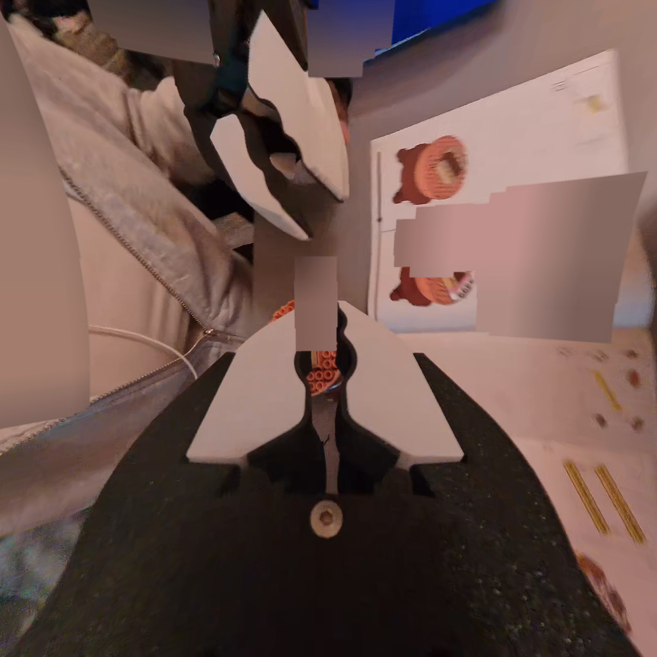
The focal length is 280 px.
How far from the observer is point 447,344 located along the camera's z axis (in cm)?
22.2

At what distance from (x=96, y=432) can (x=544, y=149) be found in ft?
1.344

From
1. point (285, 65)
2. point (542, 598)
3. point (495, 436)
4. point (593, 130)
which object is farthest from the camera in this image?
point (593, 130)

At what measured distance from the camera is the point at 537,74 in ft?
0.702

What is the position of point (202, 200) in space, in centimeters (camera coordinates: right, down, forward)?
(-18.7, -19.0, 40.9)

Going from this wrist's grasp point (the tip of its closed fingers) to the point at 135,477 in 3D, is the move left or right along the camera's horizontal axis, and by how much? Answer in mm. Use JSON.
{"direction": "left", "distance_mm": 40}

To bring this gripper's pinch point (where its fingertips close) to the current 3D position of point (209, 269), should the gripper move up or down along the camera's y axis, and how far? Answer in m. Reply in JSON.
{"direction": "up", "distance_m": 0.055}

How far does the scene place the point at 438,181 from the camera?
241 mm

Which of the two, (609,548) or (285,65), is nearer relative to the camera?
(285,65)

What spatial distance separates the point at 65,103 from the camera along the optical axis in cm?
24.1

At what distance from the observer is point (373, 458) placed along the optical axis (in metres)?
0.068

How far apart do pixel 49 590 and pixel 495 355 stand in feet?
1.229

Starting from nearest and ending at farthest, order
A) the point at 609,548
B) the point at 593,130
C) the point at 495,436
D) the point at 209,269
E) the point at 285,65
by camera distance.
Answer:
1. the point at 495,436
2. the point at 285,65
3. the point at 609,548
4. the point at 593,130
5. the point at 209,269

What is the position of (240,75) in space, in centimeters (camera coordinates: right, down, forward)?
(-5.1, -14.7, 16.0)

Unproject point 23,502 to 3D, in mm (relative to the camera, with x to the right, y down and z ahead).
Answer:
(-216, 123, 195)

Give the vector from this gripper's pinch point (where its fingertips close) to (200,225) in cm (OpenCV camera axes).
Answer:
(-14.0, -10.4, 16.2)

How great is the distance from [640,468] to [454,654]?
21.3cm

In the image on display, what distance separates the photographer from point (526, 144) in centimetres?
21.1

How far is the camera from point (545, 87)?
21.0cm

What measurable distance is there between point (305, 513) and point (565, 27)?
0.356m

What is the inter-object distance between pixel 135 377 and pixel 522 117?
0.382 m

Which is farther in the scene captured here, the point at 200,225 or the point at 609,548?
the point at 200,225

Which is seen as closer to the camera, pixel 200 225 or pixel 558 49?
pixel 558 49

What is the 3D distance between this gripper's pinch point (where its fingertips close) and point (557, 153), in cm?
21.4

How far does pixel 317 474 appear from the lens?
0.838 feet

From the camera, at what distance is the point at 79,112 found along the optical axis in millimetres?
247

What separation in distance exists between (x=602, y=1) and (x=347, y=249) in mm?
251
